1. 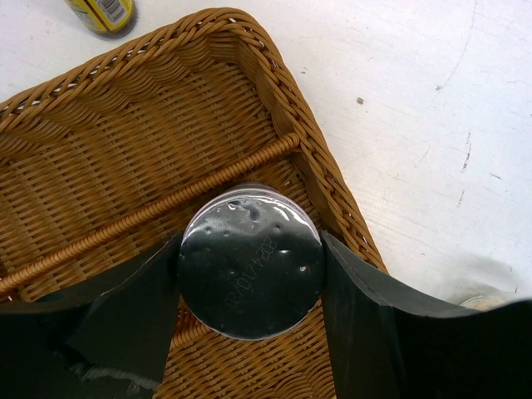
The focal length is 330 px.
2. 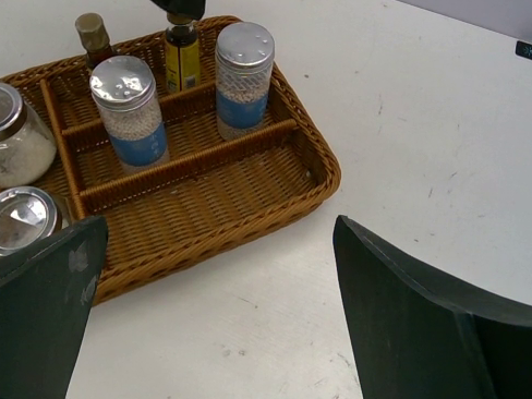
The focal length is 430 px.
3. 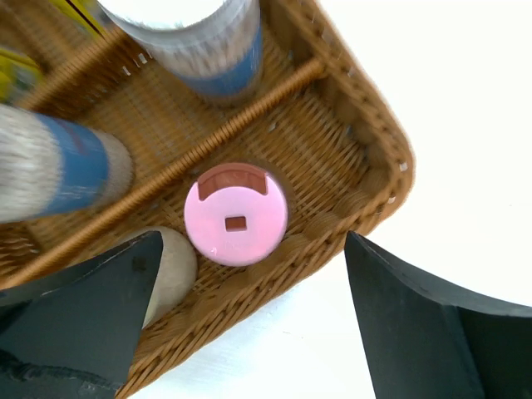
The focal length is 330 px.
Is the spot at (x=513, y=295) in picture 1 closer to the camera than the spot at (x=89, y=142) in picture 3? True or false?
false
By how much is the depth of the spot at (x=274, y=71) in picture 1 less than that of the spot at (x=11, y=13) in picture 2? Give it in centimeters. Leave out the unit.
39.0
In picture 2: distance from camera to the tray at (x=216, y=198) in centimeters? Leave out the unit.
49.7
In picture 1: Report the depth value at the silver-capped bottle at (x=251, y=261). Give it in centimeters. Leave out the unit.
12.0
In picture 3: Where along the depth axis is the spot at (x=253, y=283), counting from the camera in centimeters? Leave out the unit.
21.2
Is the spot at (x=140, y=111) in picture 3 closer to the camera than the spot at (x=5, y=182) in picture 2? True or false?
true
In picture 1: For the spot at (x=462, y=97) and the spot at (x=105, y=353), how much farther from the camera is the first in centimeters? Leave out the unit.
21.8
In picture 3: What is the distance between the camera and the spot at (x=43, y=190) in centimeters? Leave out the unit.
15.9
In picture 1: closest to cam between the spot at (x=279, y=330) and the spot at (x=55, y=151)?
spot at (x=279, y=330)
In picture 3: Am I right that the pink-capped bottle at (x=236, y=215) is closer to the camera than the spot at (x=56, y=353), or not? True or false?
false
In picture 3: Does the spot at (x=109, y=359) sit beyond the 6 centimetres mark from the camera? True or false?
true
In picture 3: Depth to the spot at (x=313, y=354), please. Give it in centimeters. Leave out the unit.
27.4
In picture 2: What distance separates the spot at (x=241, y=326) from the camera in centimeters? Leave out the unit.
44.6
